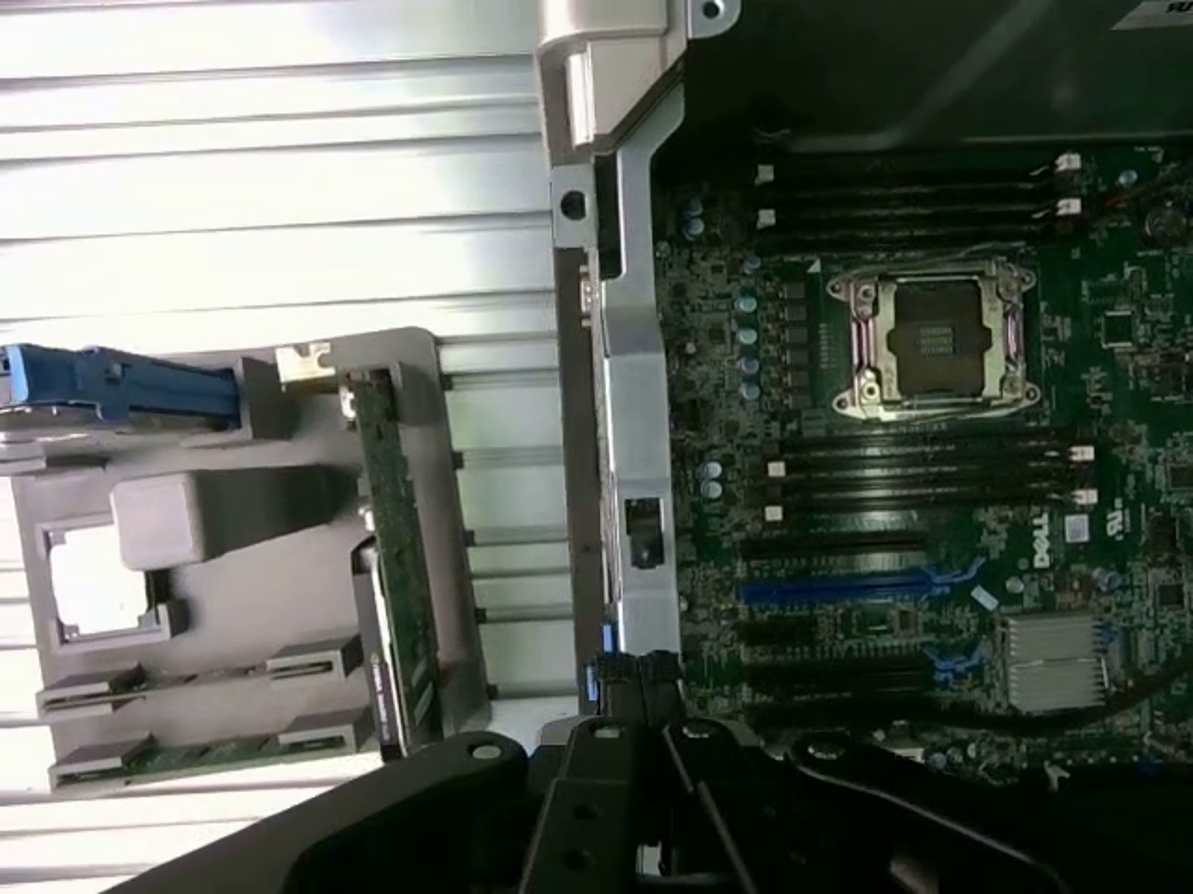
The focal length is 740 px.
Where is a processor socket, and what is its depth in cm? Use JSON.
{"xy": [938, 330], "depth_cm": 35.2}
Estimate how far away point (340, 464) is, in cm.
35.8
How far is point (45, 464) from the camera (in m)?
0.32
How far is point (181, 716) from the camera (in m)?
0.36
